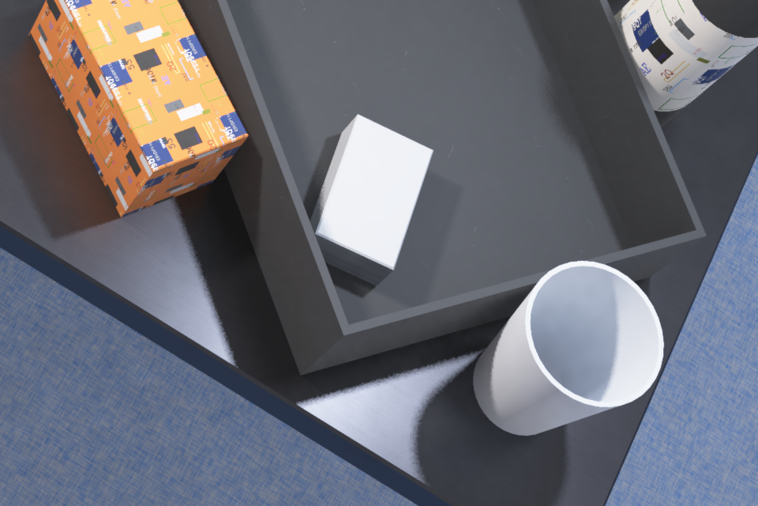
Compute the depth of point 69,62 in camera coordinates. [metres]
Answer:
1.26 m
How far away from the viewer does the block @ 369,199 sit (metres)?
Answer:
1.31 m
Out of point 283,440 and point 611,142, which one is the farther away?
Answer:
Point 283,440
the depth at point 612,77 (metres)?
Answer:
1.38 m
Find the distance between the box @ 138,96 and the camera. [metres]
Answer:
1.23 m
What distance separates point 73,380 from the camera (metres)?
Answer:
2.03 m
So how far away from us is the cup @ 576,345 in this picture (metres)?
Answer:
1.33 m
